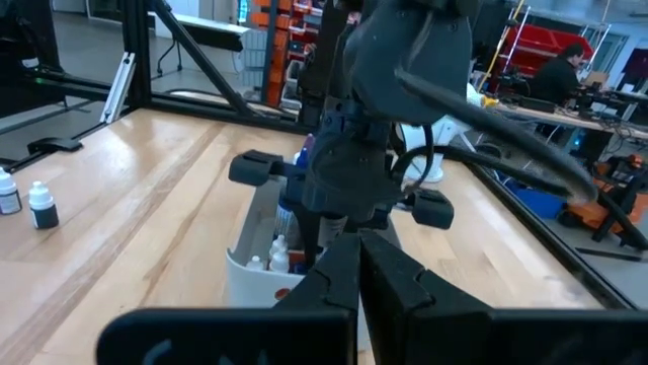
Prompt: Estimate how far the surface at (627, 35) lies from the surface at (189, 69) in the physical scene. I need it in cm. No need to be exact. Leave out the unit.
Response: 499

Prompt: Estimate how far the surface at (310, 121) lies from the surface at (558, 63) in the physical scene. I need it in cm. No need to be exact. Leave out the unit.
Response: 323

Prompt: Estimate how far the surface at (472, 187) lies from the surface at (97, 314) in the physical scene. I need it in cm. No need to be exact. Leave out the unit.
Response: 61

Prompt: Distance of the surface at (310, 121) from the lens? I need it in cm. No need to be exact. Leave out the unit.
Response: 72

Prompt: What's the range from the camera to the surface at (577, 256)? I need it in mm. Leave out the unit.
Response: 444

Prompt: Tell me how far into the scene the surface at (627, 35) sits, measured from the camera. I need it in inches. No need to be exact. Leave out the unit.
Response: 150

